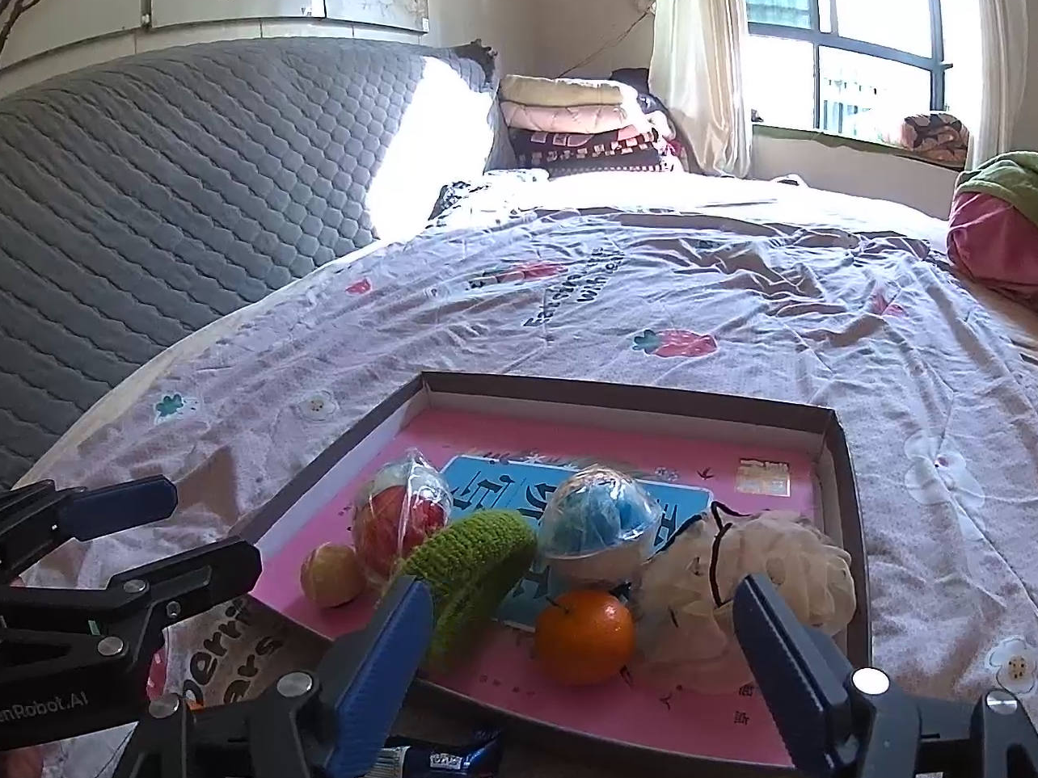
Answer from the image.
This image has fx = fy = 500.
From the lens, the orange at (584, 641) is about 17 cm away.
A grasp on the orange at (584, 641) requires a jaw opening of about 4 cm.
